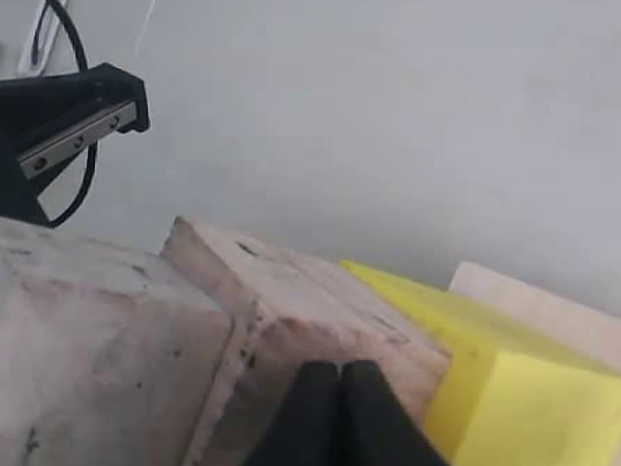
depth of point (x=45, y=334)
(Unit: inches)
4.1 in
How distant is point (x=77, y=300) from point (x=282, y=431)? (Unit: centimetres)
3.8 cm
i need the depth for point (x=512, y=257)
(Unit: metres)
0.306 m
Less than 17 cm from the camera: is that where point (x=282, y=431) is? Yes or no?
Yes
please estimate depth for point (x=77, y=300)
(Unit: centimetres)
10.5 cm
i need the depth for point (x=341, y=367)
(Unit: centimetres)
12.6 cm
